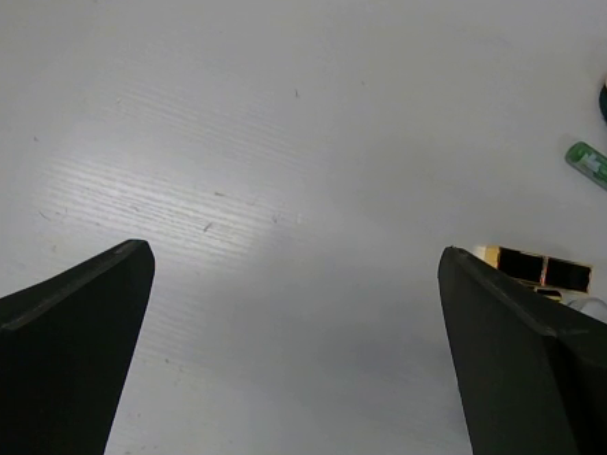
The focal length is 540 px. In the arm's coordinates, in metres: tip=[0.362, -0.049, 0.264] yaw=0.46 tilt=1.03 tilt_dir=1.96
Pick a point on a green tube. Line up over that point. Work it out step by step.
Green tube: pixel (583, 156)
Going straight down, the gripper lands at: (266, 267)
Error right in the image ≈ 0.239 m
Error up in the image ≈ 0.086 m
Image right, in the arm's axes = (cos(yaw), sin(yaw)) = (cos(0.46), sin(0.46)) = (0.896, 0.444)
Image up, in the arm's axes = (-sin(yaw), cos(yaw)) = (-0.444, 0.896)
Move = error right · image right + error up · image up = 0.239 · (0.896, 0.444) + 0.086 · (-0.444, 0.896) = (0.176, 0.183) m
Target = tip + move = (0.362, -0.049) + (0.176, 0.183) = (0.538, 0.134) m
Distance to move = √(0.176² + 0.183²) = 0.254 m
Already lined up (within 0.02 m)? 0.254 ≥ 0.02, so no
